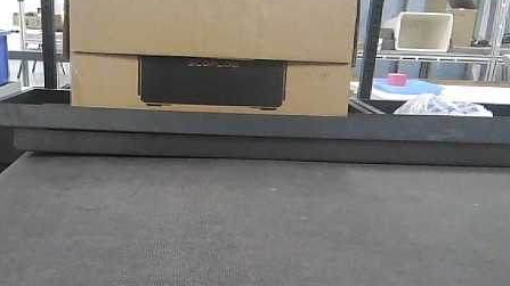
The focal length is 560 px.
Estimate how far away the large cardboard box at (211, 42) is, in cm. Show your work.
Real size ≈ 45.5 cm
Opposite edges: (68, 36), (353, 49)
Size in the image = √((353 − 68)² + (49 − 36)²) = 285 px
Distance = focal length × real size ÷ size in the image = 560 × 45.5 ÷ 285 = 89.4 cm
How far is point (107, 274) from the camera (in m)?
0.521
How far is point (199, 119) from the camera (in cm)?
90.7
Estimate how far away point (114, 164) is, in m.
0.886
